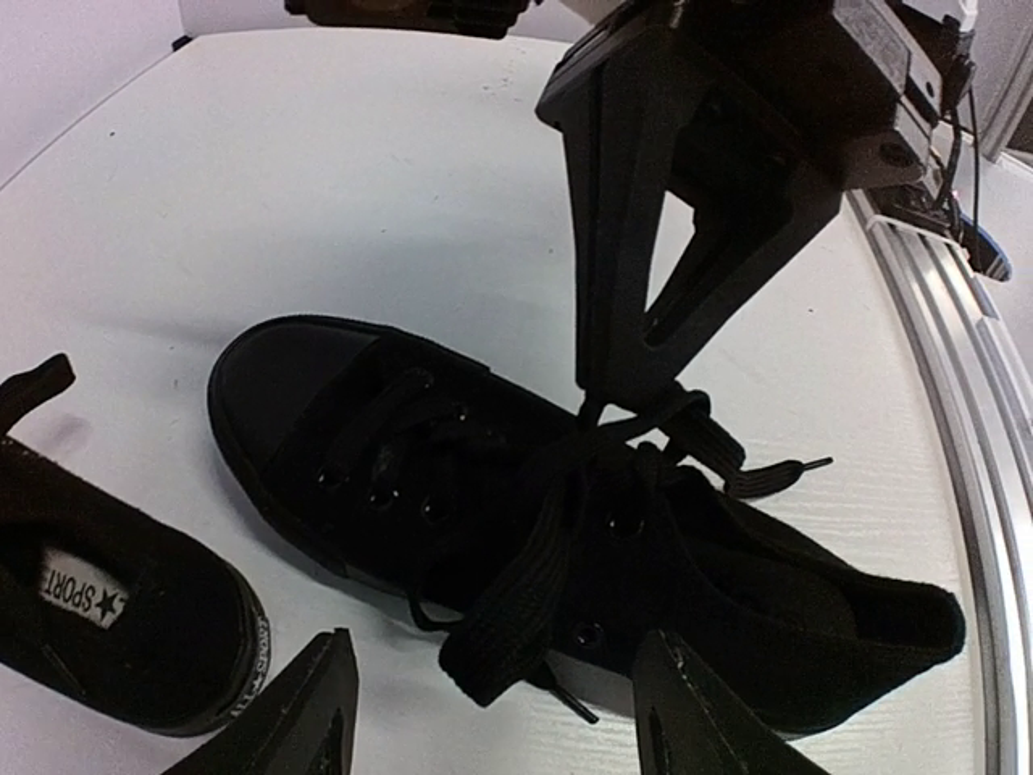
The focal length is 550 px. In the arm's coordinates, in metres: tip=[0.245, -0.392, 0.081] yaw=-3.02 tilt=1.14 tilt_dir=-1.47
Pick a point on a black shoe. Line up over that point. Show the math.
Black shoe: at (407, 467)
Going straight down, the gripper lands at: (499, 673)
Gap right in the image ≈ -0.026 m
Gap up in the image ≈ 0.057 m
Image right, in the arm's axes = (cos(yaw), sin(yaw)) = (cos(-3.02), sin(-3.02)) = (-0.993, -0.121)
Image up, in the arm's axes = (-sin(yaw), cos(yaw)) = (0.121, -0.993)
Move = gap right * image right + gap up * image up = -0.026 * (-0.993, -0.121) + 0.057 * (0.121, -0.993) = (0.033, -0.053) m
Target = tip + move = (0.245, -0.392) + (0.033, -0.053) = (0.278, -0.445) m
Length of the move = sqrt(0.033^2 + (-0.053)^2) = 0.062 m
Lined up before the move (within 0.02 m)? 0.062 >= 0.02, so no
